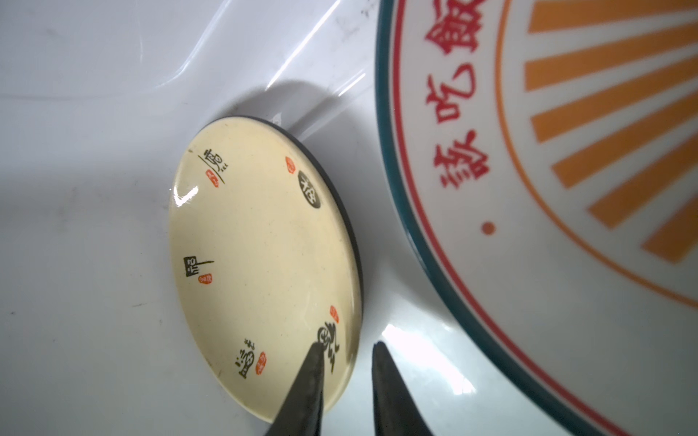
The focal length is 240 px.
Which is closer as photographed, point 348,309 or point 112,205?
point 348,309

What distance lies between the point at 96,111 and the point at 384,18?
141 mm

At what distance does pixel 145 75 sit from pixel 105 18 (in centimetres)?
2.6

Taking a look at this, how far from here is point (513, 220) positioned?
0.065 meters

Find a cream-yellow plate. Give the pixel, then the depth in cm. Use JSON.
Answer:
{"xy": [260, 245], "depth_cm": 14.0}

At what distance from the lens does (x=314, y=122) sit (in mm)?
120

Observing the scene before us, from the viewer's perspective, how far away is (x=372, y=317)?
0.395 feet

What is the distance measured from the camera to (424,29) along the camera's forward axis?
6.4cm

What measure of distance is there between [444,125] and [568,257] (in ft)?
0.144

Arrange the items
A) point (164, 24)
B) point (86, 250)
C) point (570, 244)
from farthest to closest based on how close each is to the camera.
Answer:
point (86, 250) → point (164, 24) → point (570, 244)

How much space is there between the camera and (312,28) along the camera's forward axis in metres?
0.106

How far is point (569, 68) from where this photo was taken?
0.057m

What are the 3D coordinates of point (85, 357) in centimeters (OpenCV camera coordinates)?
(-15.6, 8.0, 14.5)

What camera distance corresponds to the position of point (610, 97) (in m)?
0.055

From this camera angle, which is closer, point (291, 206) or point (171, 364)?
point (291, 206)

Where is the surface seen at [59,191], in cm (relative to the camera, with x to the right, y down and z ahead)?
(-17.3, -1.3, 14.7)

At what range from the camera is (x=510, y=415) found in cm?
9.5

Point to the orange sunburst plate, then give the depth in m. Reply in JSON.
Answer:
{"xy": [566, 151], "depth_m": 0.059}

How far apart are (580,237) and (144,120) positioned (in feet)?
0.622
